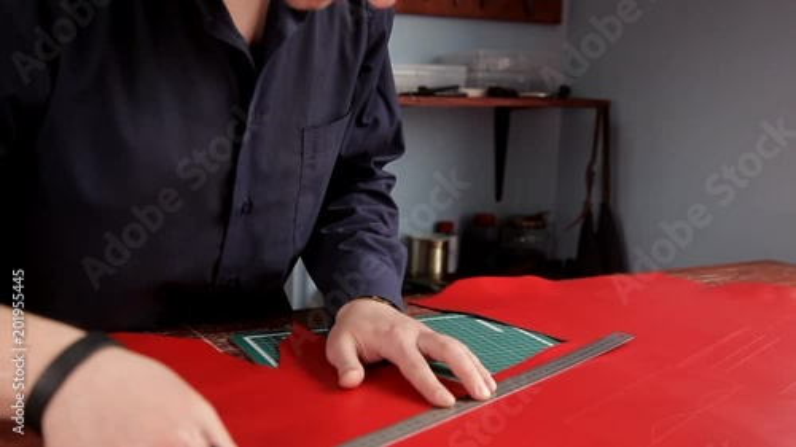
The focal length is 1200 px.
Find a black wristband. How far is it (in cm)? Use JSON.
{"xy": [61, 374], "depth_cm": 81.6}
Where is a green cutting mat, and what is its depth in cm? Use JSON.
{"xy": [459, 326], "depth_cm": 121.3}
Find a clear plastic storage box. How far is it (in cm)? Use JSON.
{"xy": [505, 69], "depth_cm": 242.2}
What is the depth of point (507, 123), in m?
2.512
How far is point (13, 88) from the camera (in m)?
1.012
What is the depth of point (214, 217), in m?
1.147
